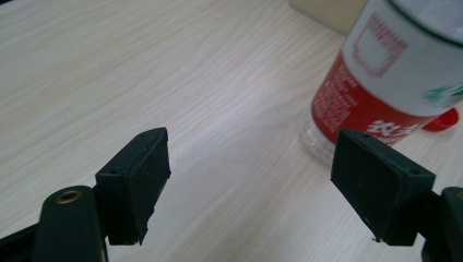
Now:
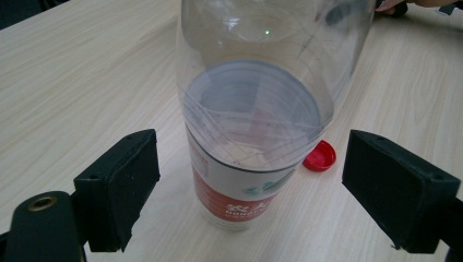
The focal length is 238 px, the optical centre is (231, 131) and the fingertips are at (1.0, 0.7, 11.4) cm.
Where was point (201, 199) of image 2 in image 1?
[324, 123]
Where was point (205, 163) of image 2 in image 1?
[400, 49]
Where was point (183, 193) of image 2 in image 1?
[285, 127]
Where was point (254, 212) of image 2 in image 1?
[392, 140]
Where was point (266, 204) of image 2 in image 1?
[411, 132]
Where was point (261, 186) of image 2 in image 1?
[458, 85]
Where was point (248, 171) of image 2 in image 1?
out of view
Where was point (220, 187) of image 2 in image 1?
[392, 89]
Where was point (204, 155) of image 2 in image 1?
[410, 34]
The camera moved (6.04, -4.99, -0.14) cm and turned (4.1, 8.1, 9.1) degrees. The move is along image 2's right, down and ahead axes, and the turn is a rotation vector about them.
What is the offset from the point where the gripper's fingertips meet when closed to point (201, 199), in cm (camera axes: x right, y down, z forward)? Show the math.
Match in image 1: (324, 123)
Lens distortion: small
With the camera's turn undone = (324, 123) rotated by (-4.1, -8.1, -9.1) degrees = (286, 129)
Disparity in x = 286 - 201 = 85 px
Pixels from centre = 286 - 231 = 55 px
Depth = (focal length * move right - pixels from centre * move ahead) / disparity = (238 * 6.04 - 55 * (-0.14)) / 85 = (1437.52 - (-7.7)) / 85 = 1445.22 / 85 = 17.0 cm
Right of the camera = (x - centre x) * depth / focal length = (201 - 231) * 17.0 / 238 = -2.1 cm
Down from the camera = (y - centre y) * depth / focal length = (199 - 131) * 17.0 / 238 = 4.9 cm
Offset = (right, down, depth) - fingertips = (-2.1, 4.9, 17.0) - (1.0, 0.7, 11.4) = (-3.1, 4.2, 5.6) cm
Between the fingers? no
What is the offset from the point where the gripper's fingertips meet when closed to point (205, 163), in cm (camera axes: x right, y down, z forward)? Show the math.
Match in image 1: (400, 49)
Lens distortion: small
With the camera's turn undone = (400, 49) rotated by (-4.1, -8.1, -9.1) degrees = (339, 53)
Disparity in x = 339 - 205 = 134 px
Pixels from centre = 339 - 231 = 108 px
Depth = (focal length * move right - pixels from centre * move ahead) / disparity = (238 * 6.04 - 108 * (-0.14)) / 134 = (1437.52 - (-15.12)) / 134 = 1452.64 / 134 = 10.8 cm
Right of the camera = (x - centre x) * depth / focal length = (205 - 231) * 10.8 / 238 = -1.2 cm
Down from the camera = (y - centre y) * depth / focal length = (163 - 131) * 10.8 / 238 = 1.5 cm
Offset = (right, down, depth) - fingertips = (-1.2, 1.5, 10.8) - (1.0, 0.7, 11.4) = (-2.2, 0.8, -0.6) cm
Between the fingers? maybe
